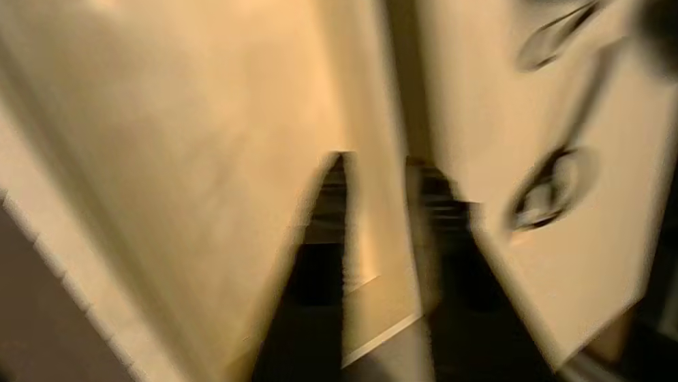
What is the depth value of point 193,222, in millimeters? Its depth is about 345 mm.
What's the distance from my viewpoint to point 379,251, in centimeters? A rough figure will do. Somewhere near 44 cm.
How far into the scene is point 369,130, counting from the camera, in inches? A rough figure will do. About 14 in from the camera.
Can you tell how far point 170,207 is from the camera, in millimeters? Estimated at 330 mm.
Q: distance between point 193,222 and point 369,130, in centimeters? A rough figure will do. It comes to 16 cm.
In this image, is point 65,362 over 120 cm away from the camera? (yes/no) no
